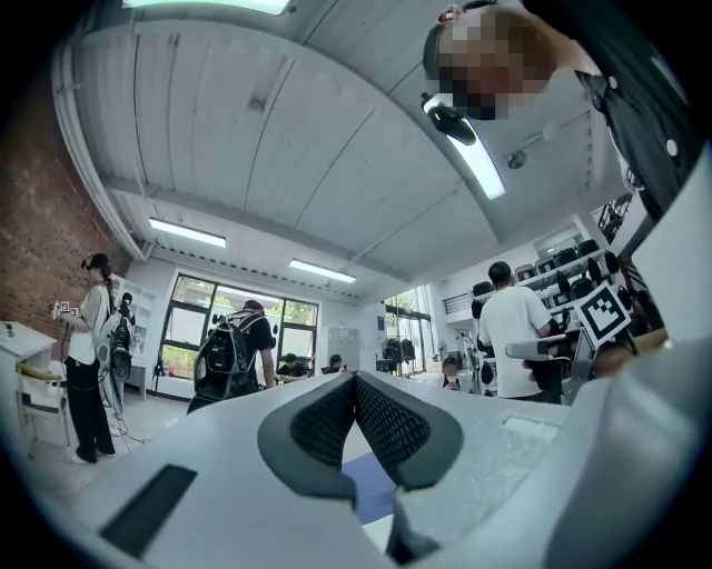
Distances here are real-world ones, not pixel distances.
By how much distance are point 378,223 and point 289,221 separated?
1343 millimetres

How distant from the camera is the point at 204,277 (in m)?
3.345

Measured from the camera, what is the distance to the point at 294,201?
2.014 m

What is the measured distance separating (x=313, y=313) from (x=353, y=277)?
2248 millimetres

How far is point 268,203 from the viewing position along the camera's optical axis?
2.015 metres

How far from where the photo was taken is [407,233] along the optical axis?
103.67 inches

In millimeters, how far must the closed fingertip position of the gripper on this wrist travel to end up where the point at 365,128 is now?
1868

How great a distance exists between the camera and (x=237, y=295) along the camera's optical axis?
149.28 inches

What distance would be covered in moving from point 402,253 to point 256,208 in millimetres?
2612

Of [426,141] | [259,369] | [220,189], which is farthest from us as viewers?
[259,369]

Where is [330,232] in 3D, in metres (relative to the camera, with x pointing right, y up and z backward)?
(-0.387, 0.837, -2.617)

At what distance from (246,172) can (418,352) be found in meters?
7.213

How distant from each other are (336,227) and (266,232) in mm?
1054

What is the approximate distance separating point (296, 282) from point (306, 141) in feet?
11.776

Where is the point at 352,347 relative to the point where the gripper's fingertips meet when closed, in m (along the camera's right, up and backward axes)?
(-0.087, -1.634, -4.238)

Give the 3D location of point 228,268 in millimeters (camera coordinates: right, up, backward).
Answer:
(-3061, 396, -3506)

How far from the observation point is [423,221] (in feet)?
7.712

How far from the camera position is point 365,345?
5263mm

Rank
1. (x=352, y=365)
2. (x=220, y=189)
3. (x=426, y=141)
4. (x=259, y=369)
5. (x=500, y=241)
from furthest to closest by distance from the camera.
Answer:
(x=352, y=365) → (x=259, y=369) → (x=500, y=241) → (x=220, y=189) → (x=426, y=141)

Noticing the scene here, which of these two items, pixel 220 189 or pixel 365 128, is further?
pixel 220 189

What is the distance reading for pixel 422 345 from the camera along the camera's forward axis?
20.833ft

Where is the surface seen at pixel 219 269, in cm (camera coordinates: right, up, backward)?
(-323.5, 36.5, -338.1)

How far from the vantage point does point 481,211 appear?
1851 mm

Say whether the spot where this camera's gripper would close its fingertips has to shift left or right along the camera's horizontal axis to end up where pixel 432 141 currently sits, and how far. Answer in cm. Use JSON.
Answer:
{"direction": "right", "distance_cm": 67.5}

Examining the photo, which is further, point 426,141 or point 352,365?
point 352,365

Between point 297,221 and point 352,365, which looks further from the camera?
point 352,365

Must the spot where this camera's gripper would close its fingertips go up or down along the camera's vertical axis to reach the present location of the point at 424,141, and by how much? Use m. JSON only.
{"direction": "up", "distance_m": 1.327}
